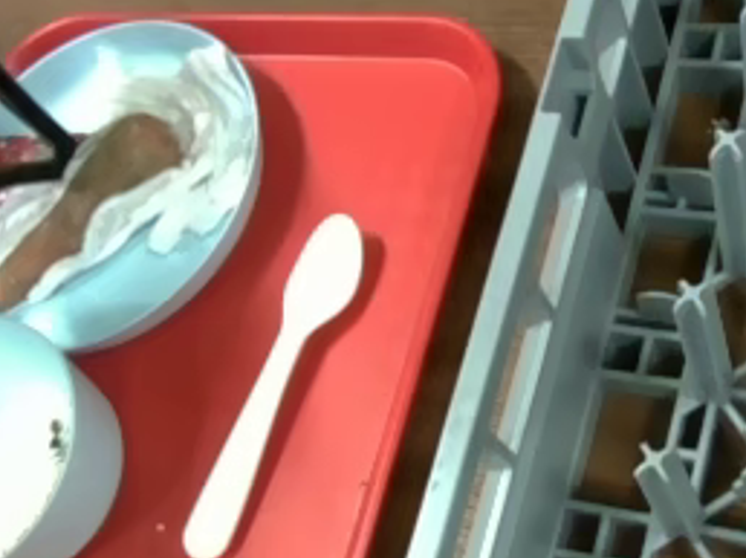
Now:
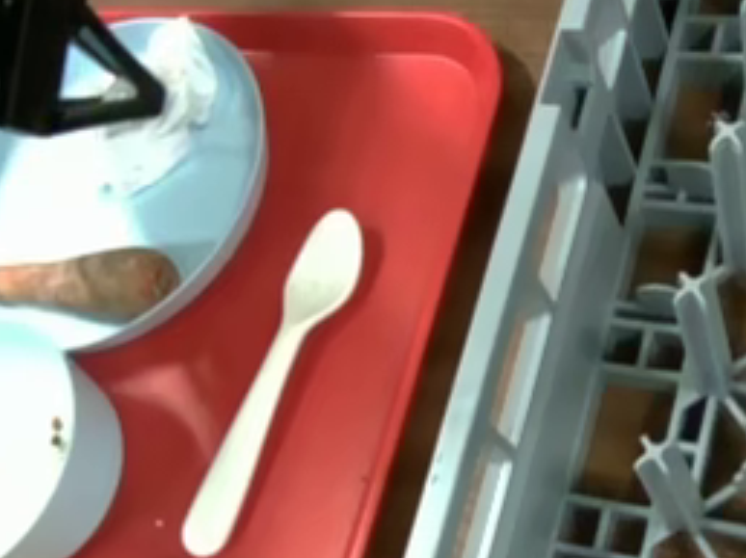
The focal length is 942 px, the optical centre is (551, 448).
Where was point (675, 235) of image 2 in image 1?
[675, 243]
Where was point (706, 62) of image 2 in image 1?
[706, 69]
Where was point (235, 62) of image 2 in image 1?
[232, 66]
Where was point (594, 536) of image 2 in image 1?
[593, 542]
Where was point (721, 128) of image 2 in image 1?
[721, 136]
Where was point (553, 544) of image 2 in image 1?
[553, 551]
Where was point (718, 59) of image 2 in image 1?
[718, 67]
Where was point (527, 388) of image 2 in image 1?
[528, 395]
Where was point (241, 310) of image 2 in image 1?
[240, 315]
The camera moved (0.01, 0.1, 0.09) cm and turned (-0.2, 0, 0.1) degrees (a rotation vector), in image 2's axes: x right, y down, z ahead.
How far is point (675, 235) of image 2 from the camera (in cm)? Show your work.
In image 1: (675, 243)
Lens distortion: small
With the camera's turn undone = (675, 243) rotated by (0.2, 0, -0.1) degrees = (675, 239)
Disparity in y = 239 - 235 = 4 px, too small to triangulate
Estimated depth ≈ 37.6 cm
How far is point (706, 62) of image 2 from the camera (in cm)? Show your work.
In image 1: (706, 69)
Lens distortion: small
With the camera's turn undone = (706, 69) rotated by (0.2, 0, -0.1) degrees = (706, 65)
Disparity in y = 65 - 62 = 3 px, too small to triangulate
Estimated depth ≈ 38.6 cm
